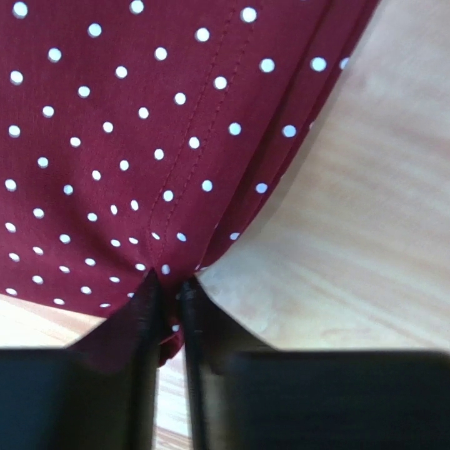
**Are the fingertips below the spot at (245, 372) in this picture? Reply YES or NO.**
NO.

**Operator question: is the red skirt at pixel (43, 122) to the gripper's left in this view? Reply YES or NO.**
YES

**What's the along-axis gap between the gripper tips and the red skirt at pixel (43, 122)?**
I'd say 22 millimeters.

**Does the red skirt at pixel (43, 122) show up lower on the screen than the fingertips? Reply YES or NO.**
NO.

